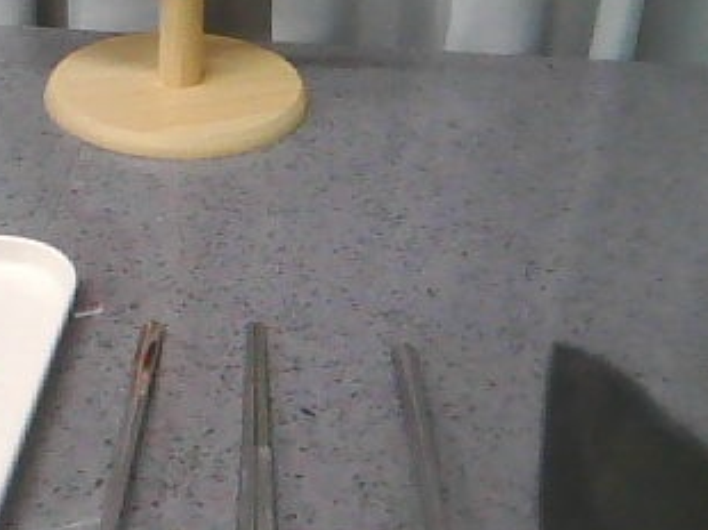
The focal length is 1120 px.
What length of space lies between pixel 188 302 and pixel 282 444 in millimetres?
90

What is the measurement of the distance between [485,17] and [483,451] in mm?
370

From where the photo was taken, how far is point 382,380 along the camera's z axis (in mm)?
440

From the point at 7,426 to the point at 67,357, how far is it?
0.04 meters

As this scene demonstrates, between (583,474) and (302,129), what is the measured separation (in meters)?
0.51

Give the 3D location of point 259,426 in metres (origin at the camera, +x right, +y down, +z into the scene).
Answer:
(-0.034, 0.057, 0.409)

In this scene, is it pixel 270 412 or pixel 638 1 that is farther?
pixel 638 1

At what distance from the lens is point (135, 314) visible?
1.504 feet

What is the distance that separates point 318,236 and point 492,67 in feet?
0.77

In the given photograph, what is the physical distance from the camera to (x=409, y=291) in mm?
491

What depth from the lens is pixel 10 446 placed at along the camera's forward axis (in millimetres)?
369

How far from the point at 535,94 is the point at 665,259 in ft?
0.57

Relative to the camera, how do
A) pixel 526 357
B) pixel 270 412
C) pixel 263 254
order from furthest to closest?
pixel 263 254
pixel 526 357
pixel 270 412

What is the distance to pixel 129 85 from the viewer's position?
608 mm

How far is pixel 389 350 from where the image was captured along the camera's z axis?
0.46 meters

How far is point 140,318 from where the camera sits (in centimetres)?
45.6

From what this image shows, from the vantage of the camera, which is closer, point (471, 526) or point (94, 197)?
point (471, 526)

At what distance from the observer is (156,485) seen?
0.38 meters

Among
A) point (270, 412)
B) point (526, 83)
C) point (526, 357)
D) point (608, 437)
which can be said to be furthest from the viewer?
point (526, 83)

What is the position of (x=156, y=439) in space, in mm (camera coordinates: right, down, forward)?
(-70, 62, 400)

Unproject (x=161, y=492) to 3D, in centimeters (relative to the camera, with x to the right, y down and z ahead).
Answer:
(-6.5, 7.6, 38.0)

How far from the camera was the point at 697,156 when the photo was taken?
0.62 meters

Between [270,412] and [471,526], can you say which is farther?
[270,412]
